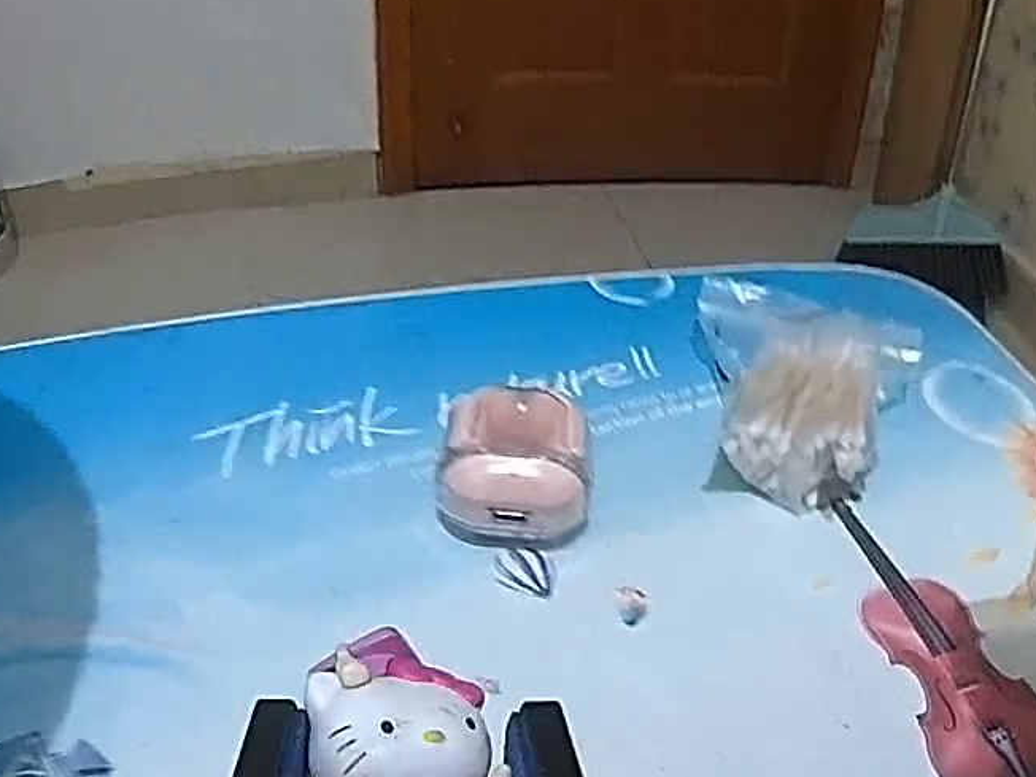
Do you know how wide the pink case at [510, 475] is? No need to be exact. 4 cm or so.
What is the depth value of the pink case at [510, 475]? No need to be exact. That's 25 cm.
